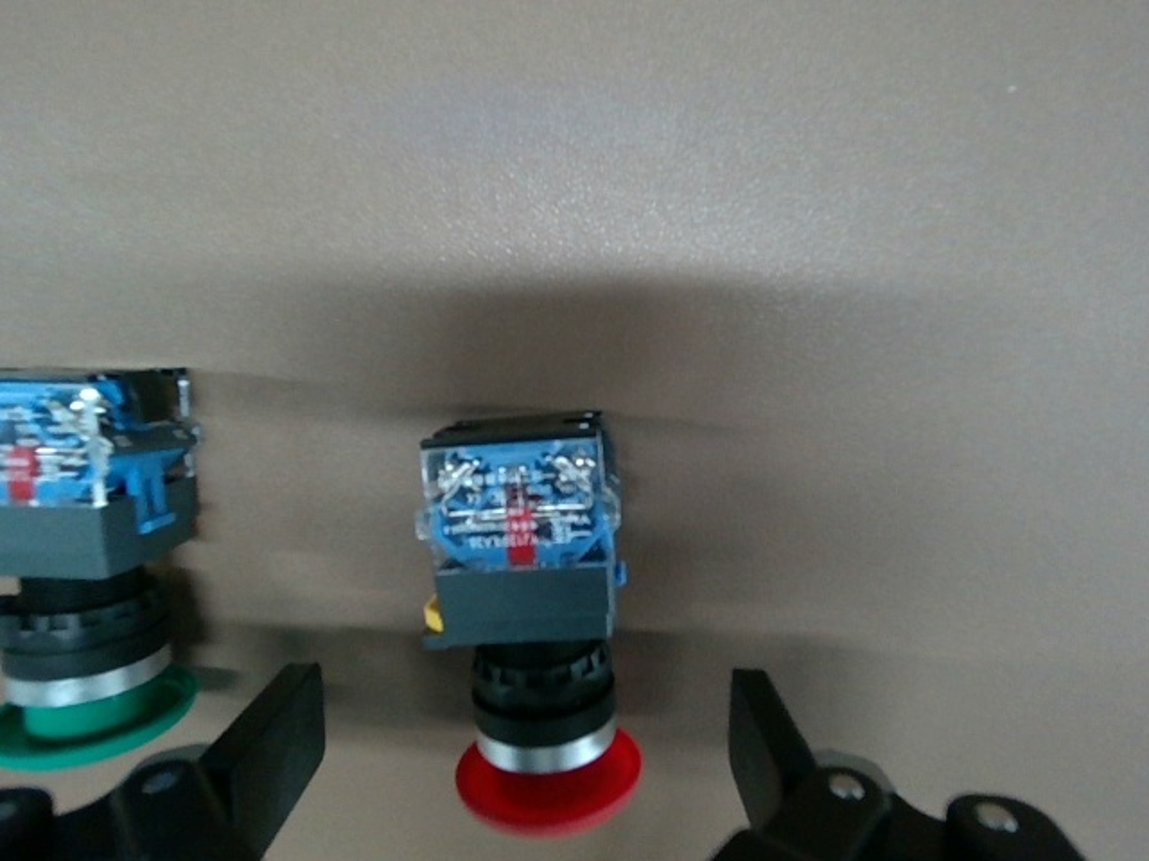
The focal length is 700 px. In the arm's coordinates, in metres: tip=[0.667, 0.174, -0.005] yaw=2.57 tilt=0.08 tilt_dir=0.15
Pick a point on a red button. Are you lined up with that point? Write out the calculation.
Red button: pixel (526, 617)
Spot straight below the gripper: (533, 685)
Gap right in the picture ~ 0.003 m
Gap up in the picture ~ 0.030 m
Picture right, in the arm's axes = (cos(yaw), sin(yaw)) = (cos(2.57), sin(2.57)) = (-0.841, 0.541)
Picture up, in the arm's axes = (-sin(yaw), cos(yaw)) = (-0.541, -0.841)
Move = gap right * picture right + gap up * picture up = 0.003 * (-0.841, 0.541) + 0.030 * (-0.541, -0.841) = (-0.019, -0.024) m
Target = tip + move = (0.667, 0.174) + (-0.019, -0.024) = (0.648, 0.150) m
Distance to move = sqrt((-0.019)**2 + (-0.024)**2) = 0.031 m
Lined up (within 0.02 m)? 0.031 >= 0.02, so no
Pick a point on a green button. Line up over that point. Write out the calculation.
Green button: pixel (81, 591)
Spot straight below the gripper: (533, 685)
Gap right in the picture ~ -0.085 m
Gap up in the picture ~ 0.033 m
Picture right, in the arm's axes = (cos(yaw), sin(yaw)) = (cos(2.57), sin(2.57)) = (-0.841, 0.541)
Picture up, in the arm's axes = (-sin(yaw), cos(yaw)) = (-0.541, -0.841)
Move = gap right * picture right + gap up * picture up = -0.085 * (-0.841, 0.541) + 0.033 * (-0.541, -0.841) = (0.054, -0.074) m
Target = tip + move = (0.667, 0.174) + (0.054, -0.074) = (0.721, 0.100) m
Distance to move = sqrt(0.054**2 + (-0.074)**2) = 0.092 m
Lined up already (within 0.02 m)? 0.092 >= 0.02, so no
